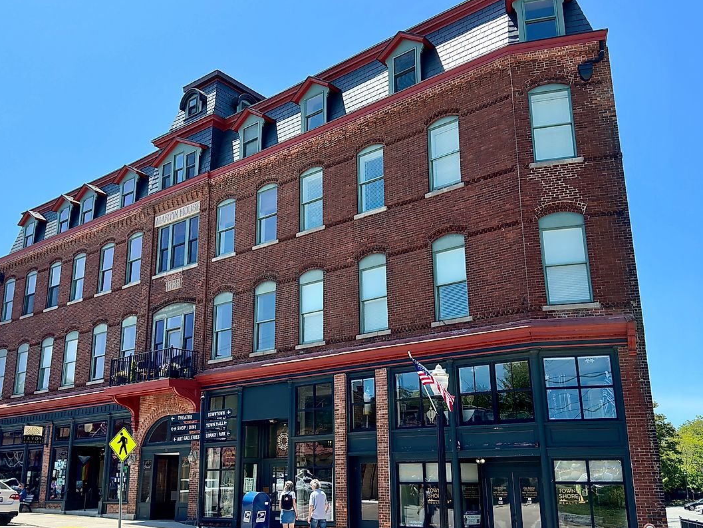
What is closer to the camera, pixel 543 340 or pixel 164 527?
pixel 543 340

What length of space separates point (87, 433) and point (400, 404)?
48.4 feet

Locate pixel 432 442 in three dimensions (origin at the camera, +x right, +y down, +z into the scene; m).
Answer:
(1.97, 4.33, 16.96)

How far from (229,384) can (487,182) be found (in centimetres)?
1027

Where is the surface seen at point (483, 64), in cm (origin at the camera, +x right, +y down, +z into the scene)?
(351, -529, 1877)

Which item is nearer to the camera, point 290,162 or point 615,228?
point 615,228

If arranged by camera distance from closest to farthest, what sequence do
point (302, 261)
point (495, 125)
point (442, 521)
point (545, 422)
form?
point (442, 521)
point (545, 422)
point (495, 125)
point (302, 261)

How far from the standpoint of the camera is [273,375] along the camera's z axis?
68.4ft

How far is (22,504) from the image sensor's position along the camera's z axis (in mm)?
27059

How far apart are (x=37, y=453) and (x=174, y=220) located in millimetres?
11681

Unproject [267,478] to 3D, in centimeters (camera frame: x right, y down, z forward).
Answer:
(-256, 654, 2109)

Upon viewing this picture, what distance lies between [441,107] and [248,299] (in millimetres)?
8659

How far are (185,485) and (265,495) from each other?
731cm

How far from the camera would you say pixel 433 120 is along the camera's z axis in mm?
19595

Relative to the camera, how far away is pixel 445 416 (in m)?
16.9

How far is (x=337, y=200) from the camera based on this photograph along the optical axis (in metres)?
21.2

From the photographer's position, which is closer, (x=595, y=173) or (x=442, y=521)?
(x=442, y=521)

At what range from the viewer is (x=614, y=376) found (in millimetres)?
15494

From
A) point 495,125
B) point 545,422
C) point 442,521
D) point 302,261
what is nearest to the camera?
point 442,521

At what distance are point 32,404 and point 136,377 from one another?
7.65m

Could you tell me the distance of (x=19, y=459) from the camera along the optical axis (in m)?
29.2

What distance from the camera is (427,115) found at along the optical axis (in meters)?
19.7

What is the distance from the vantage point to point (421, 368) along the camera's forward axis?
14.9m
